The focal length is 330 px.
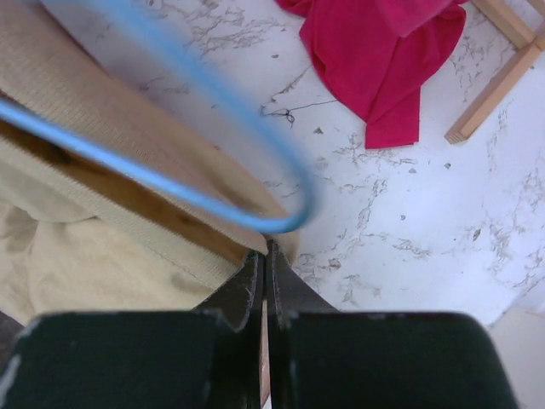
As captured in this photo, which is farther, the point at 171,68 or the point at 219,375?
the point at 171,68

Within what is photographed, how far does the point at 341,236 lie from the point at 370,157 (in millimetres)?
83

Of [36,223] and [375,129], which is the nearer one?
[36,223]

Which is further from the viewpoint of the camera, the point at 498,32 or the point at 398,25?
the point at 498,32

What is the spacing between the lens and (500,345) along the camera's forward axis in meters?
0.308

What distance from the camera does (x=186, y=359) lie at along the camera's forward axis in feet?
0.104

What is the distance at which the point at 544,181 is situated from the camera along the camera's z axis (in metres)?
0.347

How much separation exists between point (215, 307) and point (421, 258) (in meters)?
0.296

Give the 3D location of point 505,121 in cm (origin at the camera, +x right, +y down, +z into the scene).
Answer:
(24.6, -8.8, 34.6)

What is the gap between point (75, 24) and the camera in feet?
1.004

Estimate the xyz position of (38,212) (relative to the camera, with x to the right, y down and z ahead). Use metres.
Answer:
(-0.150, 0.005, 0.212)

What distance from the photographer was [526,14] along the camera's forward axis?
0.332 metres

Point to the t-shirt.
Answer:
(102,136)

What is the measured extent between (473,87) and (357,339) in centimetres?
39.6

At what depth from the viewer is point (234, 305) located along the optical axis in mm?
81

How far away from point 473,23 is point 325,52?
174 millimetres

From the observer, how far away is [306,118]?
32.3 centimetres

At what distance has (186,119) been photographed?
311 mm
